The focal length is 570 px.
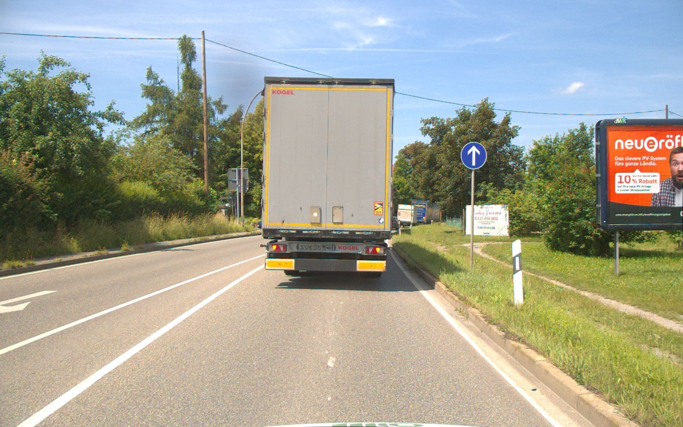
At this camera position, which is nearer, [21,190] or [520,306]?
[520,306]

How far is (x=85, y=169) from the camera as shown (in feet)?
62.3

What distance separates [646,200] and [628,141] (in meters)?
1.61

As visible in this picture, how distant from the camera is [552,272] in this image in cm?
1679

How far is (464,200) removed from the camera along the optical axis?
130ft

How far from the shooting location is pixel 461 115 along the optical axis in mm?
40553

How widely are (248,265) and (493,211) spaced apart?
21390 millimetres

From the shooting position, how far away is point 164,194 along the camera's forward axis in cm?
2914

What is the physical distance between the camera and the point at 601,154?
618 inches

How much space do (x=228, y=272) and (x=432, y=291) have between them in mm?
5399

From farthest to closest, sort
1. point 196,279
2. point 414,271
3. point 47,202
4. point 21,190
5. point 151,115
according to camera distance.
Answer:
point 151,115 → point 47,202 → point 21,190 → point 414,271 → point 196,279

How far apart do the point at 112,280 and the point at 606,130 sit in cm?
1281

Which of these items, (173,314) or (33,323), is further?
(173,314)

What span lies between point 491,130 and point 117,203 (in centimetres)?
2498

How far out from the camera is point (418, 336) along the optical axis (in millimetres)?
7006

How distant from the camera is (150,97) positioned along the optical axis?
4317cm

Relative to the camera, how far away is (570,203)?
21.6 metres

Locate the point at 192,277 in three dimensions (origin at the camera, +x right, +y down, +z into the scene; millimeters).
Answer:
(-3460, 1438, 12905)

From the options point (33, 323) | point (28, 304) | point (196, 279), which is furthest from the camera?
point (196, 279)

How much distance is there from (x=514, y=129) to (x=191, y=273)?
1172 inches

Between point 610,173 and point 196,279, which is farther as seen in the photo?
point 610,173

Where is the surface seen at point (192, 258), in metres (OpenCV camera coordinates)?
(-4.86, 1.44, 18.11)

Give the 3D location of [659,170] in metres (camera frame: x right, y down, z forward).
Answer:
(8.43, -1.03, 15.50)
